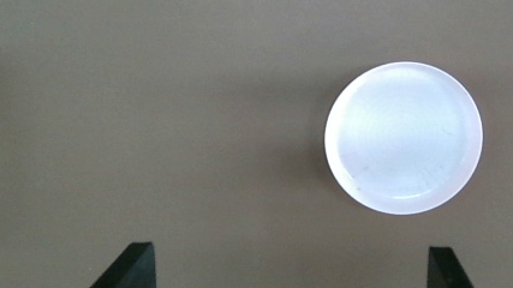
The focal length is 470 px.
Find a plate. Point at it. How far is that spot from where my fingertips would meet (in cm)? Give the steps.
Where the fingertips would meet: at (295, 257), depth ~ 16.4 cm
Plate: at (404, 129), depth ~ 56.3 cm
Ahead = object depth - fingertip depth = 56.3 - 16.4 = 39.9 cm
Right of the fingertips ~ 10.5 cm
Down from the fingertips ~ -1.1 cm
Total distance = sqrt(ahead**2 + right**2 + down**2) = sqrt(39.9**2 + 10.5**2 + (-1.1)**2) = 41.3 cm
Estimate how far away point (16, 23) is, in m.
0.549
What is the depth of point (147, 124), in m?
0.566
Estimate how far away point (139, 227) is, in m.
0.585
